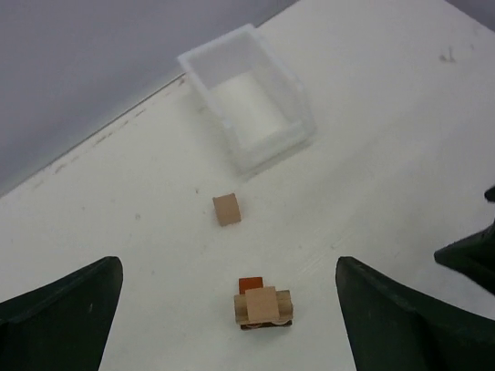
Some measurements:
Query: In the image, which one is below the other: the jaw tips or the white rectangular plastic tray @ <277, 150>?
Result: the jaw tips
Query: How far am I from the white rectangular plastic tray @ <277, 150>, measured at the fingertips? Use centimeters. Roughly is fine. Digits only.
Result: 37
